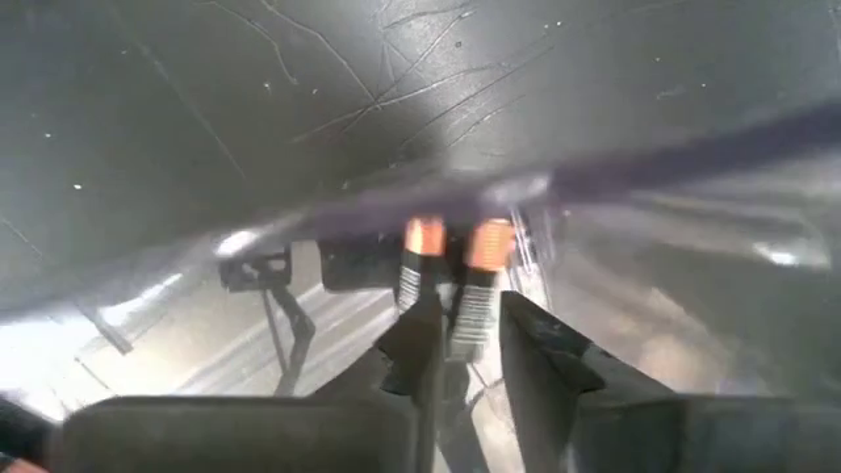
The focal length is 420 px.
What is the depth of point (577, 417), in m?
0.065
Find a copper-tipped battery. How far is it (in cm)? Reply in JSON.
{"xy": [492, 242], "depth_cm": 13.5}
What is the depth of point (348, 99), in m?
0.119
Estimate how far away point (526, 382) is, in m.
0.090
